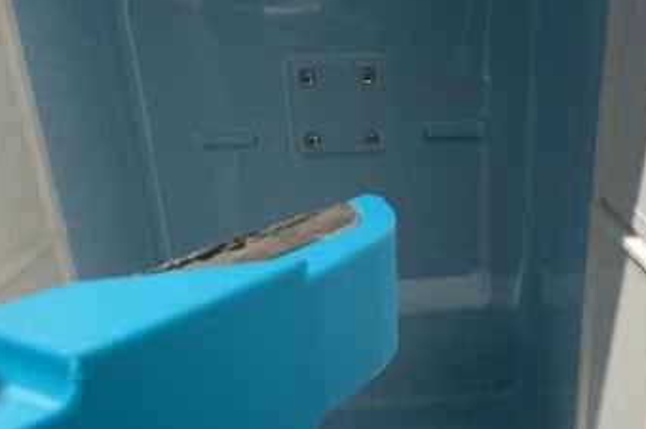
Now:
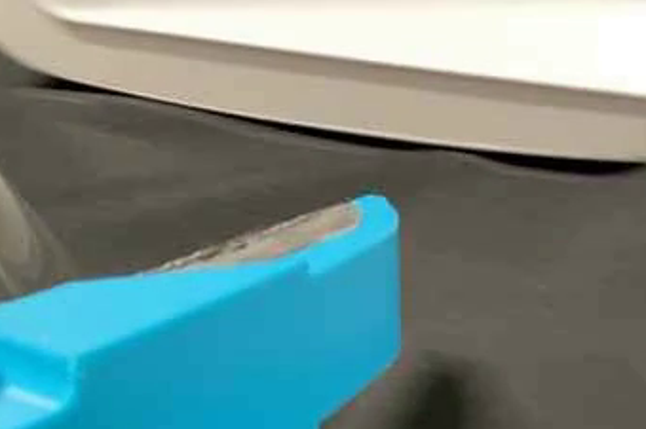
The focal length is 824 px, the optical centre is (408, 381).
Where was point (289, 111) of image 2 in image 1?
out of view
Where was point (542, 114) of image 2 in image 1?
out of view
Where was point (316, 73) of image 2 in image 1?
out of view
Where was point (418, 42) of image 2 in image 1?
out of view
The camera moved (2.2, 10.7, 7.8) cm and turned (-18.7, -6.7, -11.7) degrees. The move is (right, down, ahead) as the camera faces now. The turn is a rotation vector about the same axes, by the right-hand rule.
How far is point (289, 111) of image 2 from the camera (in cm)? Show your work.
Same point in image 1: out of view, so can't triangulate
Estimated depth ≈ 27.8 cm
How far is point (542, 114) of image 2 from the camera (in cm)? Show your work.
Same point in image 1: out of view, so can't triangulate
Estimated depth ≈ 26.4 cm
